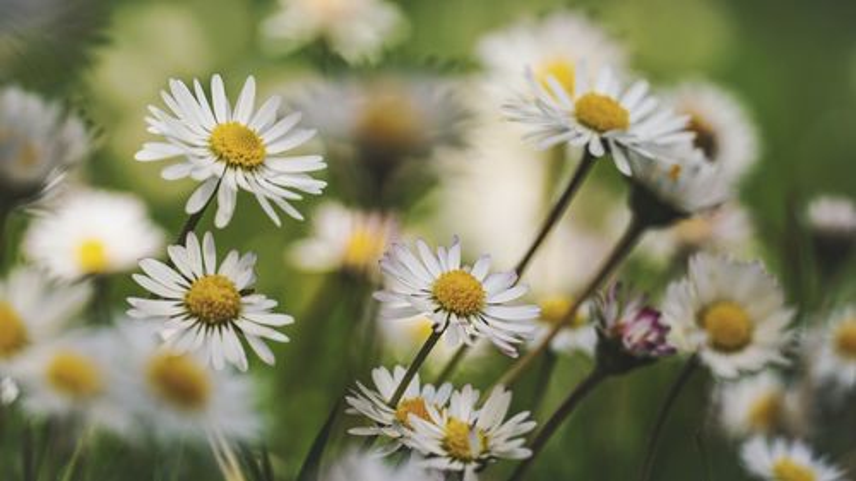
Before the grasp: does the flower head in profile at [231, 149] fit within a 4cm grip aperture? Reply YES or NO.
YES
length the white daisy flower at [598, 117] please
approx. 2.4cm
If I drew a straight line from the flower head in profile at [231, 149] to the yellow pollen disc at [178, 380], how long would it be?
approx. 3.1cm
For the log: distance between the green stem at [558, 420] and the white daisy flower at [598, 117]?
approx. 4.0cm
